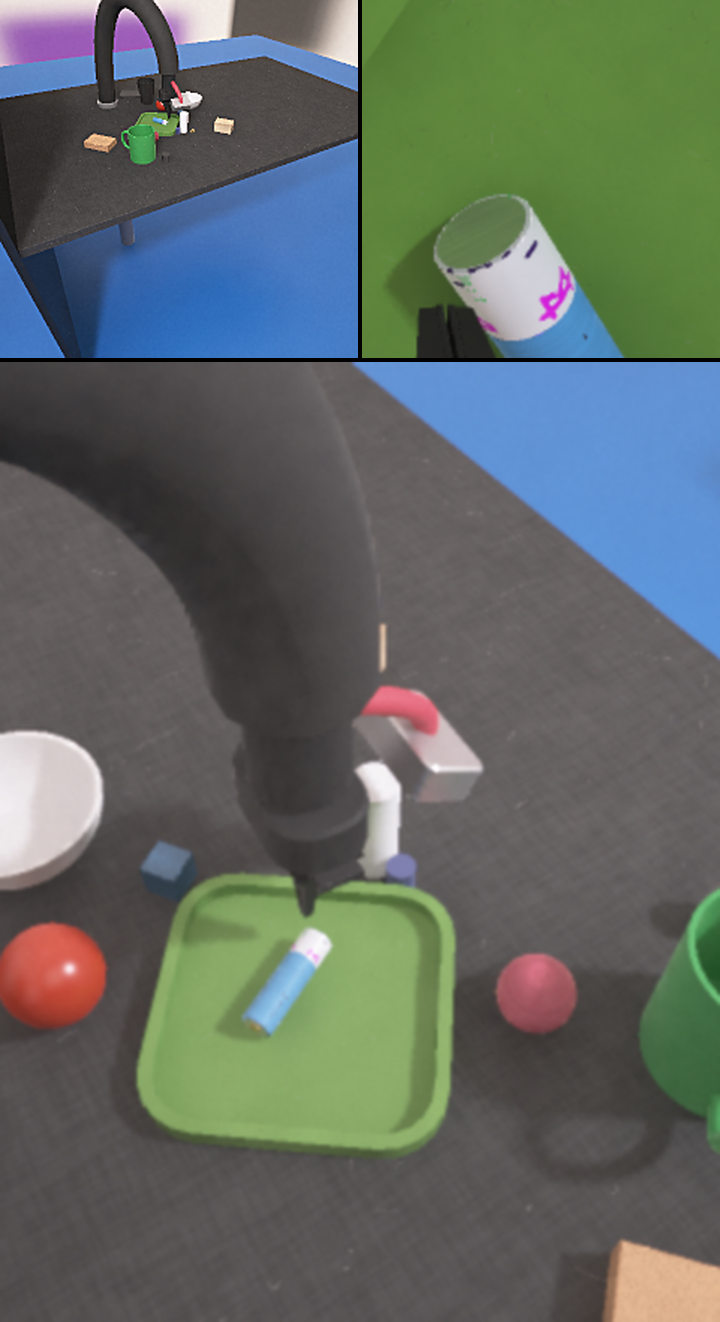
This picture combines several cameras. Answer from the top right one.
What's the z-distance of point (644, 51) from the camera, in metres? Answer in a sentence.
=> Along the camera's viewing axis, point (644, 51) is 0.118 metres out.
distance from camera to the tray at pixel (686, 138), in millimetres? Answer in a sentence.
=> The tray at pixel (686, 138) appears at a camera distance of 128 millimetres.
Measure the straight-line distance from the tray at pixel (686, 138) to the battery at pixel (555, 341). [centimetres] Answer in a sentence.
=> The distance separating the tray at pixel (686, 138) and the battery at pixel (555, 341) is roughly 4.1 centimetres.
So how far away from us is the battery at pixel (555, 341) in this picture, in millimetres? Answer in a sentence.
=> The estimated depth of the battery at pixel (555, 341) from the camera is 121 millimetres.
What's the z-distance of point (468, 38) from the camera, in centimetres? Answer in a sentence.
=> Point (468, 38) lies at roughly 10.9 centimetres from the camera.
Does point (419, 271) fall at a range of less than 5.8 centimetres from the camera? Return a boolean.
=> false
